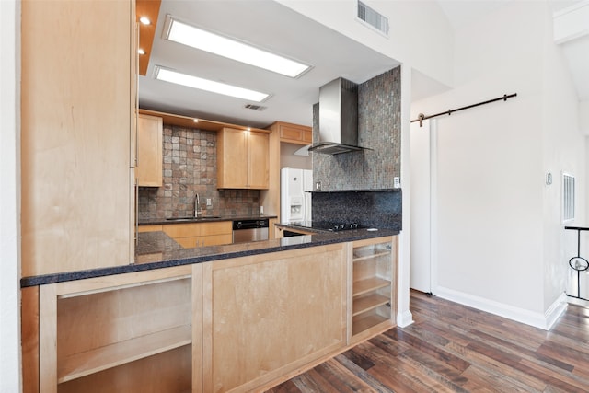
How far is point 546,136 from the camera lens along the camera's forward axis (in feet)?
8.14

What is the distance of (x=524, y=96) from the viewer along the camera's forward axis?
2545 millimetres

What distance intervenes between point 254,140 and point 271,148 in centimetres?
34

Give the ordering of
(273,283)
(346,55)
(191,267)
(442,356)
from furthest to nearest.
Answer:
(346,55), (442,356), (273,283), (191,267)

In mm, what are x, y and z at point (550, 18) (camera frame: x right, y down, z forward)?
(2579, -1787, 2600)

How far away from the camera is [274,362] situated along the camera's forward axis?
169 cm

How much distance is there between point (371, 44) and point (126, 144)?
2.04 meters

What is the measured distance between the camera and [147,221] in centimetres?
362

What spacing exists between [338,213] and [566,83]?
3.14m

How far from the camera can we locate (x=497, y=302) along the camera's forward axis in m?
2.70

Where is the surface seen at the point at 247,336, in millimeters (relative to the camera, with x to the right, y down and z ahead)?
(-285, 842, 1556)

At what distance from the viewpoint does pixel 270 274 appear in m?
1.65

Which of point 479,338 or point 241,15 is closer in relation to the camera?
point 241,15

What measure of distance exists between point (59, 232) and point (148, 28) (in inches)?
59.7

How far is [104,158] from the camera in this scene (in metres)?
1.14

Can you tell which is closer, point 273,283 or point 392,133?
point 273,283

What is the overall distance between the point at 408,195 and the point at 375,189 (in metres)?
0.32

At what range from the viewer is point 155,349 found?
1308mm

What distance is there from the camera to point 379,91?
272 centimetres

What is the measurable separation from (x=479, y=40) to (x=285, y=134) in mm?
2897

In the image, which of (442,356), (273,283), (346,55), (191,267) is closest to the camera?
(191,267)

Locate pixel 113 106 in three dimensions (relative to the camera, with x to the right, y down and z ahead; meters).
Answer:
(-0.80, -0.40, 1.15)

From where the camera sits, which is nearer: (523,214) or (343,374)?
(343,374)
